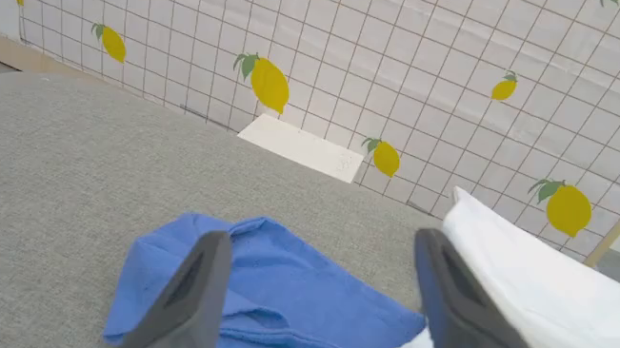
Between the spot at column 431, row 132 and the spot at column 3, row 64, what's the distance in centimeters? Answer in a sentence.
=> Measured point to point, the spot at column 431, row 132 and the spot at column 3, row 64 are 97.2 centimeters apart.
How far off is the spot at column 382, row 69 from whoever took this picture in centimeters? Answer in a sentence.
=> The z-distance from the camera to the spot at column 382, row 69 is 82.4 centimeters.
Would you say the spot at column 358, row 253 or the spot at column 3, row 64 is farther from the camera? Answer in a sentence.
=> Comparing how far the spot at column 358, row 253 and the spot at column 3, row 64 are from the camera, the farther is the spot at column 3, row 64.
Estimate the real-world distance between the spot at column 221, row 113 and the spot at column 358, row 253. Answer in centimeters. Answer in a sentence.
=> The estimated distance from the spot at column 358, row 253 to the spot at column 221, row 113 is 70.7 centimeters.
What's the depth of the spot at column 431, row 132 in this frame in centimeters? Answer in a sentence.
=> The spot at column 431, row 132 has a depth from the camera of 84.7 centimeters.
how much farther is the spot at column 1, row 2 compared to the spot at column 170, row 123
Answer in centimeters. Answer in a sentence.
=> The camera's distance to the spot at column 1, row 2 is greater than its distance to the spot at column 170, row 123 by 59.3 centimeters.
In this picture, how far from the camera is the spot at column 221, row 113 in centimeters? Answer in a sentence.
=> The depth of the spot at column 221, row 113 is 95.7 centimeters.
